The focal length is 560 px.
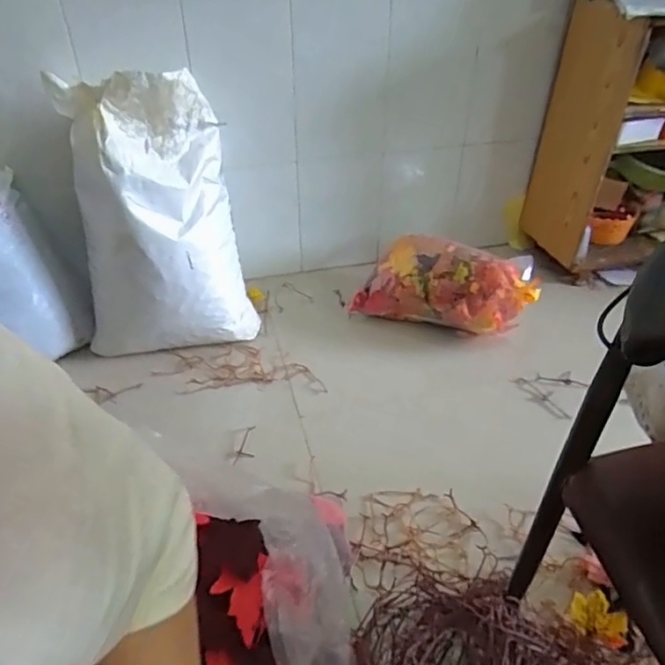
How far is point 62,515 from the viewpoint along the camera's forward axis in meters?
0.249

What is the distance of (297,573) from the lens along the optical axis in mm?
674

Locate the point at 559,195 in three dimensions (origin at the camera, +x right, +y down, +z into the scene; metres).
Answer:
(0.674, -0.407, 1.677)

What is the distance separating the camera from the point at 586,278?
1795mm

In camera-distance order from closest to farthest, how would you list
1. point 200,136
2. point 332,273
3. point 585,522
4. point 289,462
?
point 585,522, point 289,462, point 200,136, point 332,273

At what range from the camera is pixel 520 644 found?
83.4 centimetres

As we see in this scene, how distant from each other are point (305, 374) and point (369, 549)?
20.26 inches

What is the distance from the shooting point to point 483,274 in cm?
142.6

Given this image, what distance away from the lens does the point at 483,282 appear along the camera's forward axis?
4.702 ft

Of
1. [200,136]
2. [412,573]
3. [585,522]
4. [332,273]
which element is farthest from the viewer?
[332,273]

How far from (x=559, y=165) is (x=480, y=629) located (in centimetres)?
131.1

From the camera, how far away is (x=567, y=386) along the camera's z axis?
1.405 m

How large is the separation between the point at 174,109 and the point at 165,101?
0.023m

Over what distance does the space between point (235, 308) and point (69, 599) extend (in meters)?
1.242

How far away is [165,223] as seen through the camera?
128.9 centimetres

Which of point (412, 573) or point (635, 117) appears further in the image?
point (635, 117)

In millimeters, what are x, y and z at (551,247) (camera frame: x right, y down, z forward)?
(681, -264, 1755)

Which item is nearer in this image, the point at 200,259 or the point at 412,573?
the point at 412,573

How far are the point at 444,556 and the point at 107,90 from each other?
1.166m

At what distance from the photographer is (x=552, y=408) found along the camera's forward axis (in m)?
1.357

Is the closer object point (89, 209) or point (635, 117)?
point (89, 209)

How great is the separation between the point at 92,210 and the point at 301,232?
855 mm

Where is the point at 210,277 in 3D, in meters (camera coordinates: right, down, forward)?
(-0.300, -0.136, 1.389)
